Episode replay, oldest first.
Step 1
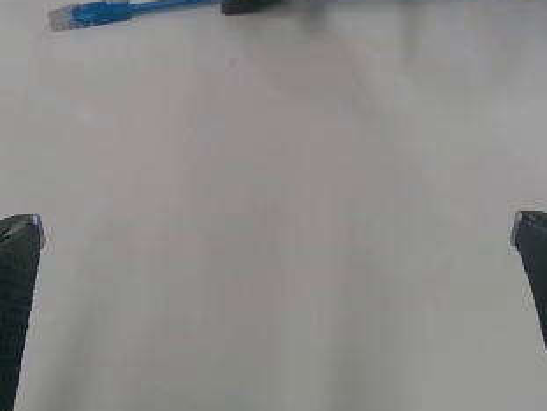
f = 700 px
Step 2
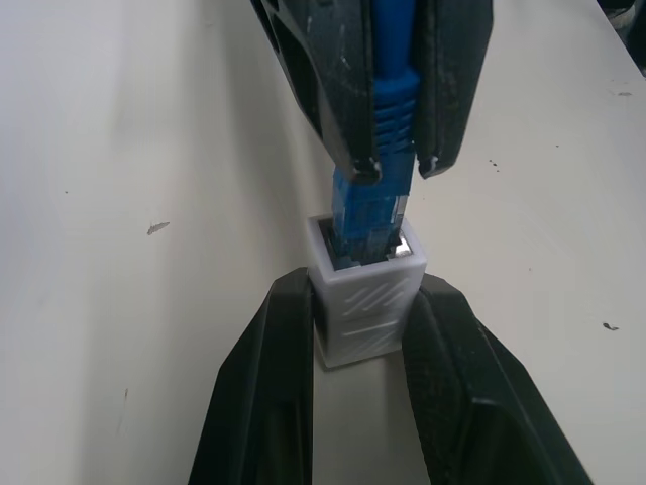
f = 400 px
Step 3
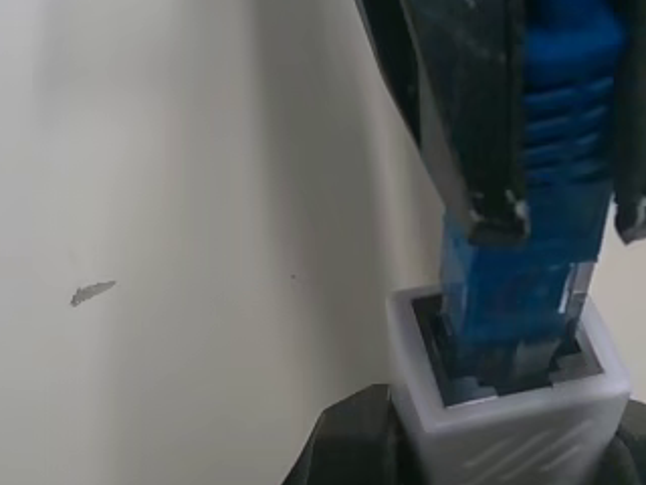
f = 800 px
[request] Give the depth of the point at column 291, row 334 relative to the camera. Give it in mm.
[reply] I'd estimate 118 millimeters.
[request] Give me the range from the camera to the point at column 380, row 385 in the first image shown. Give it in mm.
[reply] That's 214 millimeters.
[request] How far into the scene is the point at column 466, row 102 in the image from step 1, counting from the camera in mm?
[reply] Roughly 311 millimeters.
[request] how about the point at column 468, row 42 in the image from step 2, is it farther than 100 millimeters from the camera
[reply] no
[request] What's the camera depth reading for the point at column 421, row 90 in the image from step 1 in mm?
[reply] That's 317 millimeters.
